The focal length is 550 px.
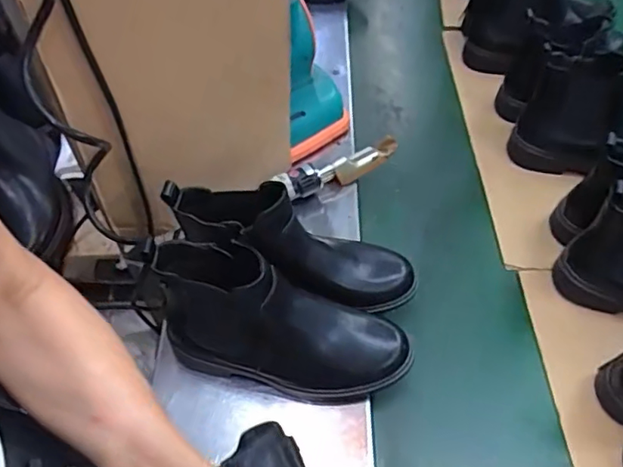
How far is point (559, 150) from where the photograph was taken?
0.788 m

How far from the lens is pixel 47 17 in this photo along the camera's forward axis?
42.2 centimetres

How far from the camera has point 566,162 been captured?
78.6 centimetres

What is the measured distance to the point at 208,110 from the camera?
0.712m

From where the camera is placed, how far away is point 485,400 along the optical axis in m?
0.622

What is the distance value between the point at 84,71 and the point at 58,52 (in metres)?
0.027

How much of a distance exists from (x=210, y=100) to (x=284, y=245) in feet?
0.832

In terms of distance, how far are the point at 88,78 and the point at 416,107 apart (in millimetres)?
560

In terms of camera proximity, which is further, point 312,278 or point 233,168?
point 233,168

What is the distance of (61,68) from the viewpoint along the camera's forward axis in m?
0.481

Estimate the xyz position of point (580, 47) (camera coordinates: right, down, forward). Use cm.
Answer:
(36.2, -25.1, 74.4)

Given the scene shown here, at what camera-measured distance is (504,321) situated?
0.679 meters

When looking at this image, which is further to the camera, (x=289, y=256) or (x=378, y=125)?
(x=378, y=125)

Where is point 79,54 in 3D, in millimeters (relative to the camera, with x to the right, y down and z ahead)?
(-200, -154, 475)

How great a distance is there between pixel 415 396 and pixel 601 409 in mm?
198

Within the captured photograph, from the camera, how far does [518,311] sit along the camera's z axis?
0.685 meters

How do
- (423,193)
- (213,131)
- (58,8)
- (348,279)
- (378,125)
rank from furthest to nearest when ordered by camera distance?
1. (378,125)
2. (423,193)
3. (213,131)
4. (348,279)
5. (58,8)

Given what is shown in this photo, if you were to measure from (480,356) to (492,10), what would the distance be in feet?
2.010

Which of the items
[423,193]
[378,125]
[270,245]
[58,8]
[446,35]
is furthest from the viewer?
[446,35]

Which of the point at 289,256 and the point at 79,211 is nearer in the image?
the point at 289,256

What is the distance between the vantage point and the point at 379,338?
57.4 cm

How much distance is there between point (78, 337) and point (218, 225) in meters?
0.191

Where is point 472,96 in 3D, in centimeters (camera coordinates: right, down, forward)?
(26.1, -22.2, 89.4)
